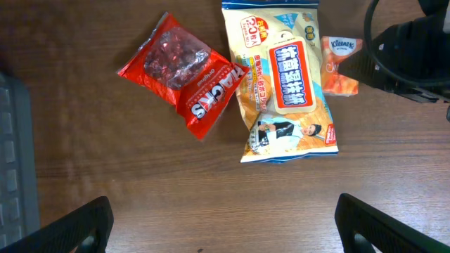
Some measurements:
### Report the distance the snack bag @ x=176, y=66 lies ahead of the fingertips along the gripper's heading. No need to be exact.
around 9 inches

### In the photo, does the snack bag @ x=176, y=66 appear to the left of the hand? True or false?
true

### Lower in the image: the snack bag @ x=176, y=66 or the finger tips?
the finger tips

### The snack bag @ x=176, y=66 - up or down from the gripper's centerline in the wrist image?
up

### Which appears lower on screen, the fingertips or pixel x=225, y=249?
pixel x=225, y=249

